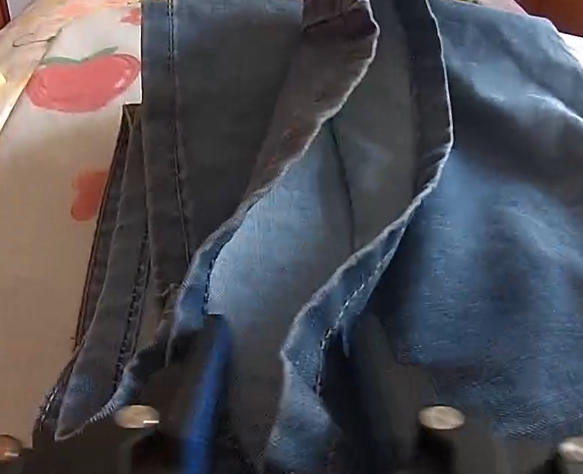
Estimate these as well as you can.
Q: Point (x=248, y=401) is less than 18cm from camera, true?
A: Yes.
Q: Is it more than 30cm from the camera to point (x=180, y=106)?
A: No.
Q: Distance of point (x=17, y=152) from the lens? Round it.
A: About 21cm.
Q: Okay, point (x=349, y=51) versus point (x=65, y=29): which one's closer to the camera?
A: Point (x=349, y=51).
